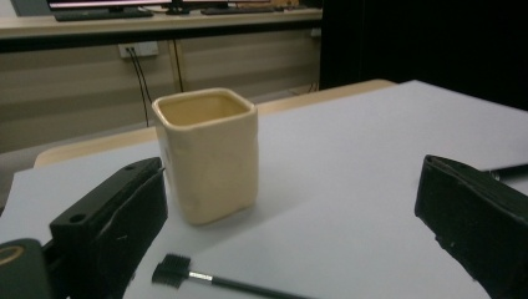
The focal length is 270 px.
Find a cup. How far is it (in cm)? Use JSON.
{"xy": [206, 123], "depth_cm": 21.4}
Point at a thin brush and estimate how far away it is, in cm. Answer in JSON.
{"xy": [173, 270], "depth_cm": 22.0}
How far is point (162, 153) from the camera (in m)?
0.263
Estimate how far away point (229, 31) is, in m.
1.125
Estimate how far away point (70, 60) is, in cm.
116.6
